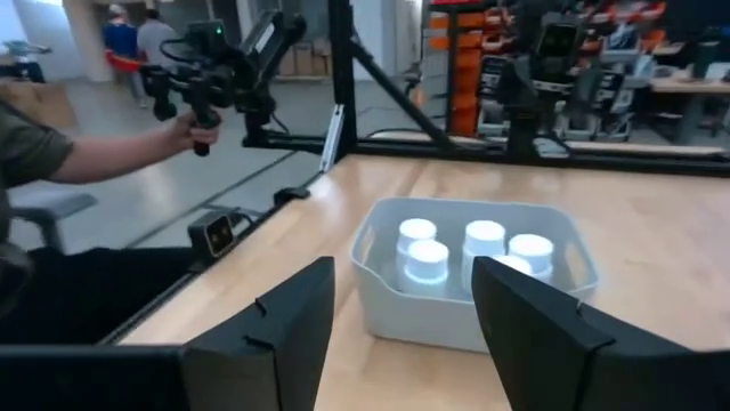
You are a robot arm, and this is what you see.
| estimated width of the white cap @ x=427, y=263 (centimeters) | 3.4 |
